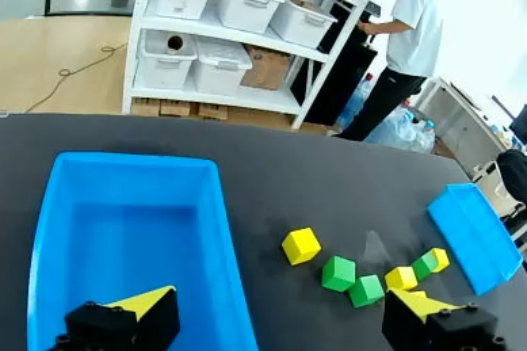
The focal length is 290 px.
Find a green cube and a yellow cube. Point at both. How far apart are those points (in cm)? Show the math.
Green cube: at (367, 290), depth ≈ 31.1 cm
Yellow cube: at (301, 245), depth ≈ 32.0 cm
Difference in the image plane ≈ 9.7 cm
Depth difference = 32.0 - 31.1 = 0.9 cm
Straight-line distance = √(difference in the image plane² + depth difference²) = √(9.7² + 0.9²) = 9.7 cm
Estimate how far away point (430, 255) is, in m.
0.40
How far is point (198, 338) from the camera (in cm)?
23.0
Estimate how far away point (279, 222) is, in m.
0.37
